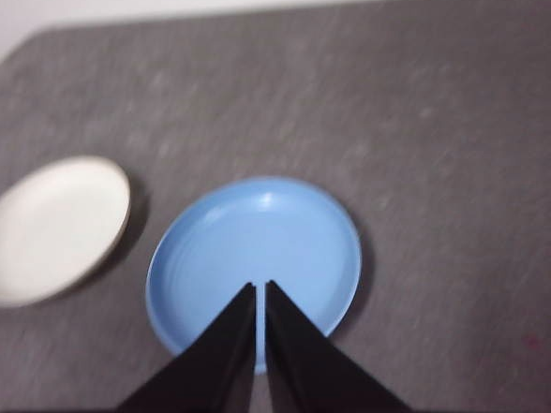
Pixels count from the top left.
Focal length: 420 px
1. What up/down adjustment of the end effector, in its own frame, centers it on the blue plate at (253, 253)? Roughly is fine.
13 cm down
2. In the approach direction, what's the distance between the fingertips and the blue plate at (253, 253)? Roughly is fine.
Approximately 26 cm
